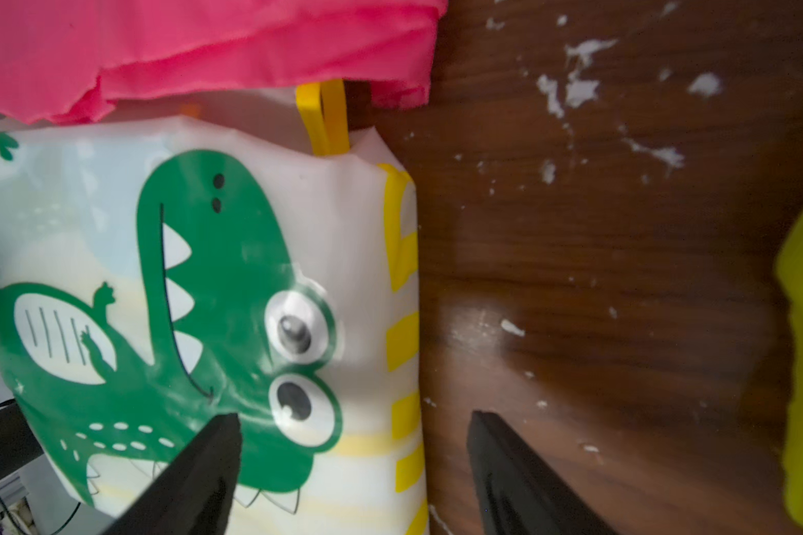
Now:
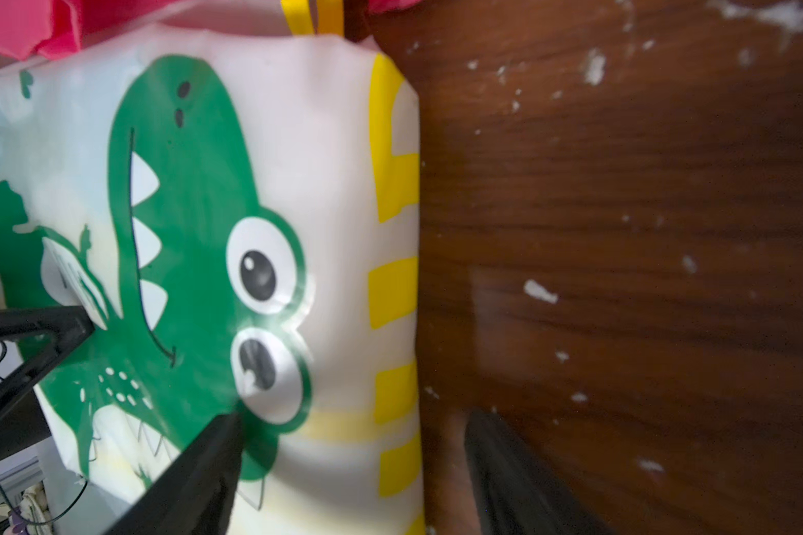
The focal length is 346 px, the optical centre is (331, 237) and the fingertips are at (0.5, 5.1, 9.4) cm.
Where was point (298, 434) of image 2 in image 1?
[330, 453]
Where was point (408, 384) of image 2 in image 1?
[415, 407]
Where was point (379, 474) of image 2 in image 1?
[395, 476]
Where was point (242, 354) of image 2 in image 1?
[280, 394]
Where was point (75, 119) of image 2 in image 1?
[88, 186]
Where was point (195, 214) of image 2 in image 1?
[231, 280]
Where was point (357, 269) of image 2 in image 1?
[377, 328]
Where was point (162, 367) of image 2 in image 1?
[199, 405]
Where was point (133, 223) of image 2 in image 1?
[166, 283]
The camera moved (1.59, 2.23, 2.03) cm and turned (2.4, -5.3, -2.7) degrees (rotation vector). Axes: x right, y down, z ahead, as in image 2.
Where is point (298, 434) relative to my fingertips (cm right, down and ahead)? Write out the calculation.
In image 1: (330, 453)
Lens distortion: small
Without the rotation = (330, 453) rotated by (-2.4, 5.3, 2.7) degrees = (352, 475)
Shift in x = 352 - 298 = 54 px
Pixels from centre = 352 - 331 = 21 px
Depth = (focal length * move right - pixels from centre * move ahead) / shift = (346 * 1.59 - 21 * 2.03) / 54 = (550.14 - 42.63) / 54 = 507.51 / 54 = 9.4 cm
Right of the camera ≈ -0.9 cm
Down from the camera ≈ 5.0 cm
From the fingertips = (right, down, depth) - fingertips = (-0.9, 5.0, 9.4) - (0.5, 5.1, 9.4) = (-1.4, -0.1, 0.0) cm
Would the fingertips close on that exact spot? yes
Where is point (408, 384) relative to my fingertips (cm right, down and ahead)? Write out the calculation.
In image 1: (415, 407)
Lens distortion: small, but non-square pixels can throw off triangulation
Depth by eye ≈ 8.8 cm
Right of the camera ≈ 2.0 cm
Down from the camera ≈ 3.5 cm
From the fingertips = (right, down, depth) - fingertips = (2.0, 3.5, 8.8) - (0.5, 5.1, 9.4) = (1.5, -1.6, -0.6) cm
Would the fingertips close on that exact spot? maybe
